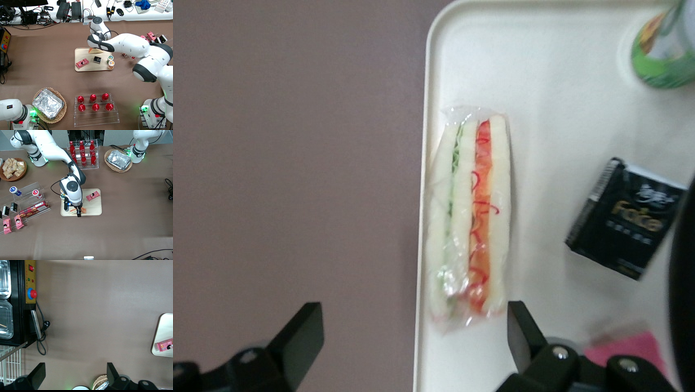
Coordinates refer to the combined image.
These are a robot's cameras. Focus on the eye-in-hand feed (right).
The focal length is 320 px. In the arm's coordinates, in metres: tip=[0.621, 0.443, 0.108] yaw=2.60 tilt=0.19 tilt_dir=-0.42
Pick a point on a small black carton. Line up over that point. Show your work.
Small black carton: pixel (626, 219)
Spot straight below the gripper: (449, 245)
Error right in the image: about 0.123 m
Error up in the image: about 0.027 m
Image right, in the arm's axes = (cos(yaw), sin(yaw)) = (cos(2.60), sin(2.60)) = (-0.857, 0.516)
Image up, in the arm's axes = (-sin(yaw), cos(yaw)) = (-0.516, -0.857)
Move = error right * image right + error up * image up = 0.123 * (-0.857, 0.516) + 0.027 * (-0.516, -0.857) = (-0.119, 0.040) m
New position = tip + move = (0.621, 0.443) + (-0.119, 0.040) = (0.502, 0.483) m
Distance to move = sqrt((-0.119)^2 + 0.040^2) = 0.126 m
Already lined up (within 0.02 m)? 0.126 >= 0.02, so no
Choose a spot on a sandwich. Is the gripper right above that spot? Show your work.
Sandwich: pixel (468, 214)
Spot straight below the gripper: (449, 245)
Error right in the image: about 0.015 m
Error up in the image: about 0.027 m
Image right, in the arm's axes = (cos(yaw), sin(yaw)) = (cos(2.60), sin(2.60)) = (-0.857, 0.516)
Image up, in the arm's axes = (-sin(yaw), cos(yaw)) = (-0.516, -0.857)
Move = error right * image right + error up * image up = 0.015 * (-0.857, 0.516) + 0.027 * (-0.516, -0.857) = (-0.027, -0.015) m
New position = tip + move = (0.621, 0.443) + (-0.027, -0.015) = (0.594, 0.428) m
Distance to move = sqrt((-0.027)^2 + (-0.015)^2) = 0.031 m
Lined up (within 0.02 m)? 0.031 >= 0.02, so no
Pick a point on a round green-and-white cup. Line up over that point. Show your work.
Round green-and-white cup: pixel (661, 45)
Spot straight below the gripper: (449, 245)
Error right in the image: about 0.131 m
Error up in the image: about 0.134 m
Image right, in the arm's axes = (cos(yaw), sin(yaw)) = (cos(2.60), sin(2.60)) = (-0.857, 0.516)
Image up, in the arm's axes = (-sin(yaw), cos(yaw)) = (-0.516, -0.857)
Move = error right * image right + error up * image up = 0.131 * (-0.857, 0.516) + 0.134 * (-0.516, -0.857) = (-0.181, -0.047) m
New position = tip + move = (0.621, 0.443) + (-0.181, -0.047) = (0.440, 0.396) m
Distance to move = sqrt((-0.181)^2 + (-0.047)^2) = 0.187 m
Already lined up (within 0.02 m)? 0.187 >= 0.02, so no
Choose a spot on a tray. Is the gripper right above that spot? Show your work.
Tray: pixel (557, 98)
Spot straight below the gripper: (449, 245)
Error right in the image: about 0.079 m
Error up in the image: about 0.111 m
Image right, in the arm's axes = (cos(yaw), sin(yaw)) = (cos(2.60), sin(2.60)) = (-0.857, 0.516)
Image up, in the arm's axes = (-sin(yaw), cos(yaw)) = (-0.516, -0.857)
Move = error right * image right + error up * image up = 0.079 * (-0.857, 0.516) + 0.111 * (-0.516, -0.857) = (-0.125, -0.054) m
New position = tip + move = (0.621, 0.443) + (-0.125, -0.054) = (0.496, 0.389) m
Distance to move = sqrt((-0.125)^2 + (-0.054)^2) = 0.136 m
Lined up (within 0.02 m)? 0.136 >= 0.02, so no
